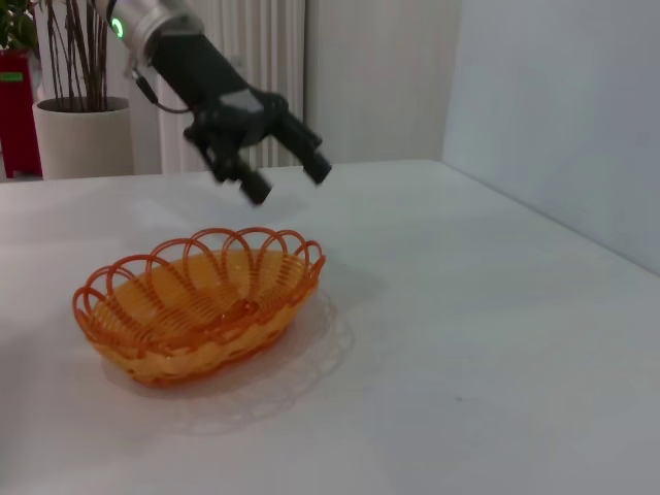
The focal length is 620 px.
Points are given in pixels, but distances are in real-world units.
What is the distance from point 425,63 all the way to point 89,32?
1.433 m

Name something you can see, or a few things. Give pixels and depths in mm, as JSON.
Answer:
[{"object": "basket", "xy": [197, 299], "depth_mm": 432}, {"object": "plant pot", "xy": [77, 130], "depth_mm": 2059}]

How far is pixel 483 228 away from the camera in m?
0.603

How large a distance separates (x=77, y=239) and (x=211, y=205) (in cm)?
14.0

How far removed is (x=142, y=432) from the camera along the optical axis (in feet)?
1.032

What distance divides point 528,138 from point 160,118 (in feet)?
4.623

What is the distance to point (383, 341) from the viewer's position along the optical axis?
0.402 meters

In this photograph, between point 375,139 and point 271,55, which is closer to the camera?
point 375,139

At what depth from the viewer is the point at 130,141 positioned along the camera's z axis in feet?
6.936

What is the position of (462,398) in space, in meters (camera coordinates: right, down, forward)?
(0.070, 0.084, 0.350)

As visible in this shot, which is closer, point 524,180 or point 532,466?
point 532,466

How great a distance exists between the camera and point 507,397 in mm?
352

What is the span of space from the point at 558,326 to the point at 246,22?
1.534 m

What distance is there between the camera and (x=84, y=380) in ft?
1.162

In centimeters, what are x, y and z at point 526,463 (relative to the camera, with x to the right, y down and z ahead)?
(9.1, 10.4, 30.4)

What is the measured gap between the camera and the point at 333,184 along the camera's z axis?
0.721 meters

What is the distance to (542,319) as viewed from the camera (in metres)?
0.439

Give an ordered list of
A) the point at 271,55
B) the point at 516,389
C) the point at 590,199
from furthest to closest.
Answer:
1. the point at 271,55
2. the point at 590,199
3. the point at 516,389
